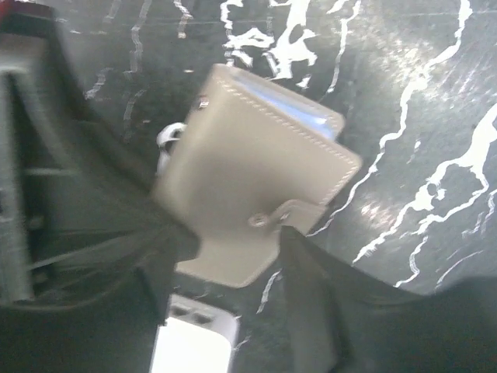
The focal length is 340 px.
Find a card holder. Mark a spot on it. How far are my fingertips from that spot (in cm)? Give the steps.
Where the fingertips would meet: pixel (227, 233), depth ≈ 14.9 cm
Card holder: pixel (259, 169), depth ≈ 15.4 cm
Ahead = object depth - fingertip depth = 15.4 - 14.9 = 0.5 cm
Right of the fingertips ≈ 1.5 cm
Down from the fingertips ≈ -2.9 cm
Total distance = √(ahead² + right² + down²) = √(0.5² + 1.5² + (-2.9)²) = 3.3 cm
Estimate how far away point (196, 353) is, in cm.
21.6
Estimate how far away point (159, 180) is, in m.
0.162
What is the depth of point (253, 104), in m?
0.140
